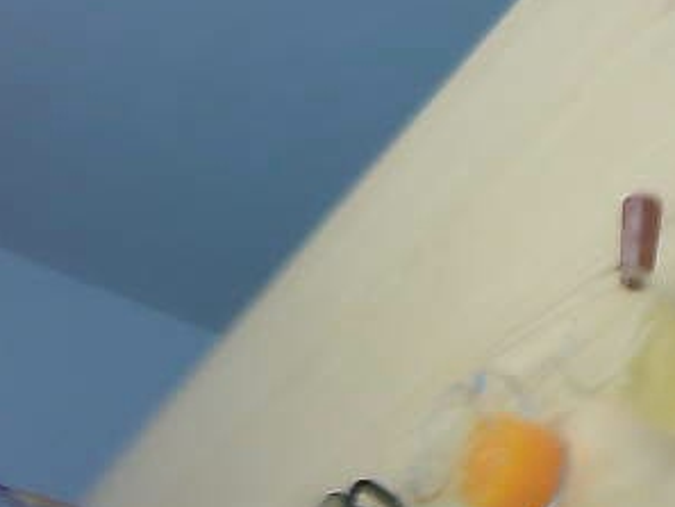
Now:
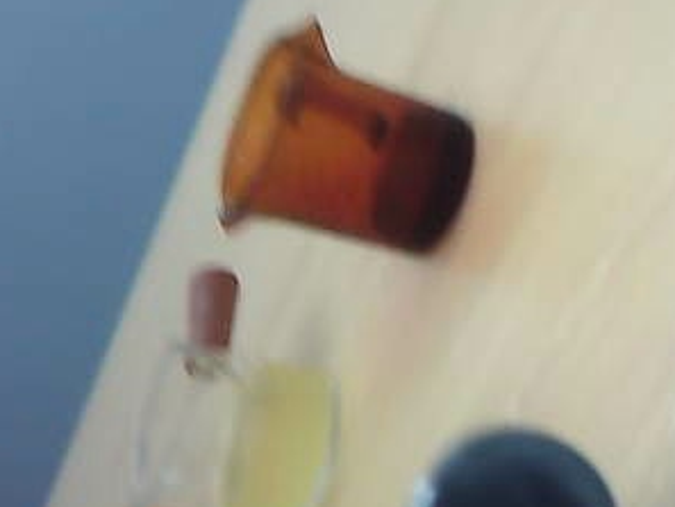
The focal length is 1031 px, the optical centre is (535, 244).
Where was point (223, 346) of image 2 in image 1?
[649, 270]
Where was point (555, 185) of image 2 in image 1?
out of view
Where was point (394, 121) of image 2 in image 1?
out of view
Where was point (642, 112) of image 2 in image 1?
out of view
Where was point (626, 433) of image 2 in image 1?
out of view
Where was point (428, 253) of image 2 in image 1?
out of view
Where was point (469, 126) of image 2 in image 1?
out of view
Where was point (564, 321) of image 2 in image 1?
out of view
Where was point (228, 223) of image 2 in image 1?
out of view
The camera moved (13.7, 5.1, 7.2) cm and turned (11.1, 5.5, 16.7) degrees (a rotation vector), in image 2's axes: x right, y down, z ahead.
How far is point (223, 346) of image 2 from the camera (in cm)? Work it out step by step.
In image 1: (649, 270)
Lens distortion: small
Without the rotation = (649, 270) rotated by (-11.1, -5.5, -16.7) degrees = (584, 450)
Disparity in x = 584 - 223 = 361 px
Pixels from centre = 584 - 535 = 49 px
Depth = (focal length · move right - pixels from centre · move ahead) / disparity = (1031 · 13.7 - 49 · 7.2) / 361 = (14124.7 - 352.8) / 361 = 13771.9 / 361 = 38.1 cm
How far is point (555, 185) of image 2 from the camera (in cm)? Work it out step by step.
In image 1: out of view, so can't triangulate
Depth by eye ≈ 26.6 cm
